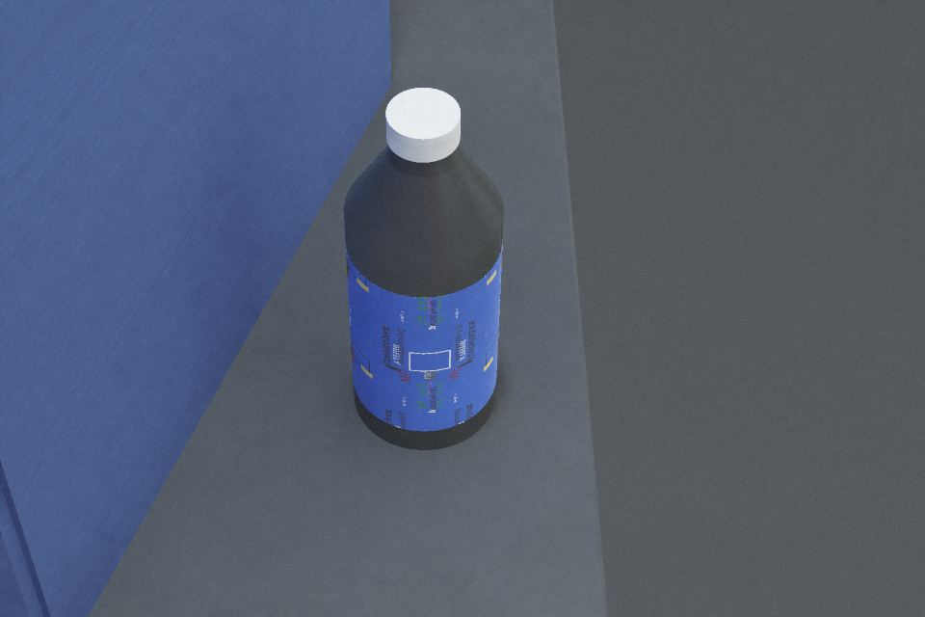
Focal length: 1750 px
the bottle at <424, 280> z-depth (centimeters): 72.7
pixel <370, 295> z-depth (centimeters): 74.8
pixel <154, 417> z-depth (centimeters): 77.1
